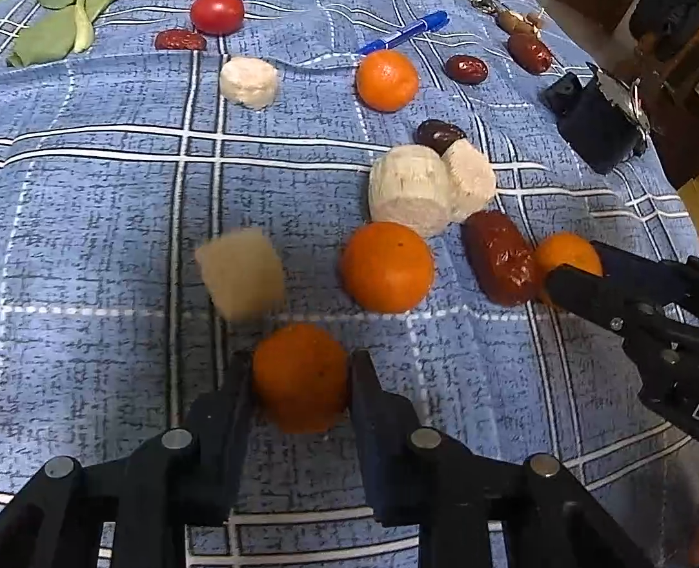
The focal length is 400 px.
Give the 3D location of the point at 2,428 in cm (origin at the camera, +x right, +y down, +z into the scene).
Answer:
(-11.5, 5.3, 8.9)

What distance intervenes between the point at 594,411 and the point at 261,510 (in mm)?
154

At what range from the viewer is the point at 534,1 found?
1.264 feet

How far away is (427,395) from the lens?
0.14m

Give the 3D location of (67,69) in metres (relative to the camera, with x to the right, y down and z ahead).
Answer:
(-0.147, -0.114, 0.147)

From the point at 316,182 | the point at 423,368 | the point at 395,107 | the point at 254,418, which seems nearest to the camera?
the point at 254,418

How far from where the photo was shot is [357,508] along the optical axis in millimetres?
117

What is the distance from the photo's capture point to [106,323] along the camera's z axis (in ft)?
0.39

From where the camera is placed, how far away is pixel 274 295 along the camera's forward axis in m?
0.13

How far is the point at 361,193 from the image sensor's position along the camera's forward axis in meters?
0.17

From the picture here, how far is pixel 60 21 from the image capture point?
16.6 centimetres

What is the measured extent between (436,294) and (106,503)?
136mm

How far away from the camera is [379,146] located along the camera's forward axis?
188mm

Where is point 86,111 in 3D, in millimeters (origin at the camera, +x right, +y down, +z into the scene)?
(-125, -82, 147)

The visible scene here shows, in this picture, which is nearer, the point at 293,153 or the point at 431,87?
the point at 293,153

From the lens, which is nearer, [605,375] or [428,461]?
[428,461]

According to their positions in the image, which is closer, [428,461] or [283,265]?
[428,461]

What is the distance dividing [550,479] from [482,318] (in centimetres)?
10.0

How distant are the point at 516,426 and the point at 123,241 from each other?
17.1 cm

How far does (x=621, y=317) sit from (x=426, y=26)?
0.825ft

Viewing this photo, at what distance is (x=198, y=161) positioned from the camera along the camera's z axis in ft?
0.51

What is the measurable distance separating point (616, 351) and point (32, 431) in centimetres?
26.1

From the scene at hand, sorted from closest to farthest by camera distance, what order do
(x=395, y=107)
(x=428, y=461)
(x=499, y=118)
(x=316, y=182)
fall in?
(x=428, y=461), (x=316, y=182), (x=395, y=107), (x=499, y=118)
